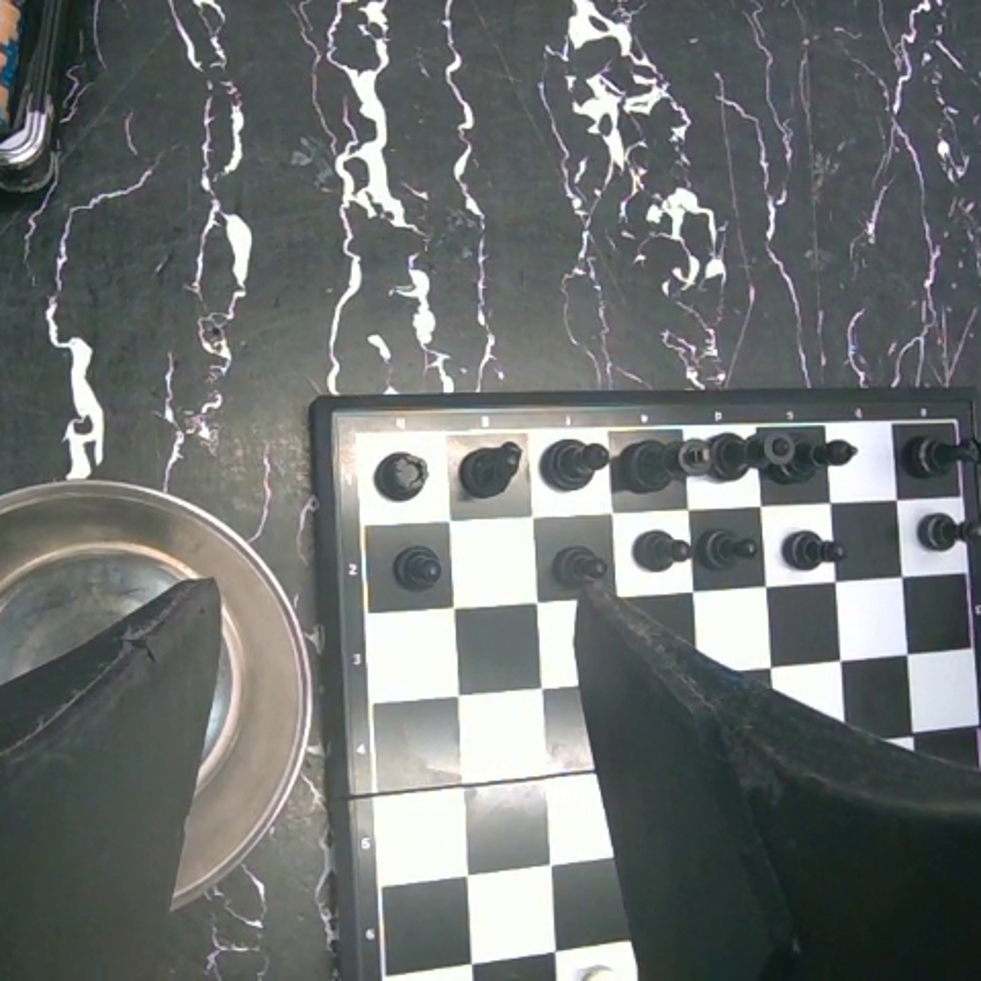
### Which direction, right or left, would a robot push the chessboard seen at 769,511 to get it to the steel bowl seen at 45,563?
left

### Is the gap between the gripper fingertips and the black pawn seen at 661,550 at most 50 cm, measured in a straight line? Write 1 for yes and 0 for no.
1

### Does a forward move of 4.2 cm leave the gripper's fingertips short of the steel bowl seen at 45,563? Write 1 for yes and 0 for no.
1

